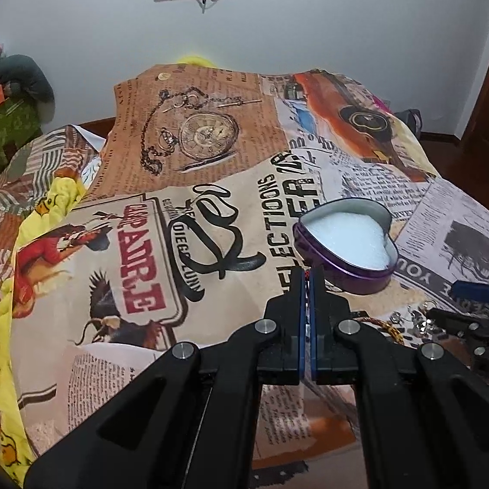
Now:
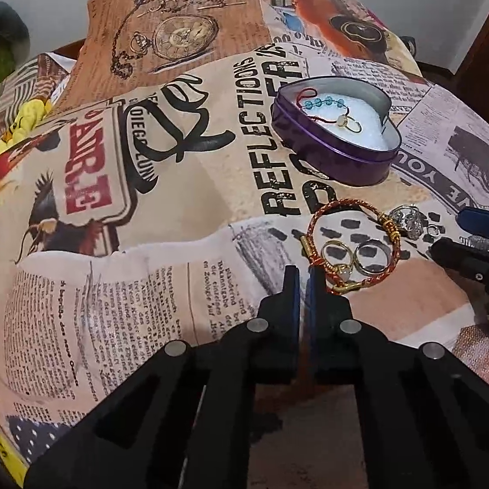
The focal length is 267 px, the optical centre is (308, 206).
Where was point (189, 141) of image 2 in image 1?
[228, 261]
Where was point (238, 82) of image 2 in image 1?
[264, 204]
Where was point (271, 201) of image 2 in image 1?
hidden
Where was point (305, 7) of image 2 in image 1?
[315, 99]
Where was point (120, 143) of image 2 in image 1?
[167, 256]
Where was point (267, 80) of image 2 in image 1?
[288, 201]
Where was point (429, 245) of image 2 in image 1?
[422, 337]
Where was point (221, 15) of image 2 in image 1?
[240, 115]
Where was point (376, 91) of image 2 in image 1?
[379, 207]
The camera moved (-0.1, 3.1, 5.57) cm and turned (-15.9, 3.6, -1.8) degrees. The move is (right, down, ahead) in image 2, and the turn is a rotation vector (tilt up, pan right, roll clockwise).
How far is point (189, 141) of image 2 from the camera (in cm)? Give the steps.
In image 1: (228, 261)
Lens distortion: too large to triangulate
Depth ≈ 18.0 cm
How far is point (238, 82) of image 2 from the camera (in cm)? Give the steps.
In image 1: (264, 204)
Lens distortion: too large to triangulate
Depth ≈ 22.3 cm
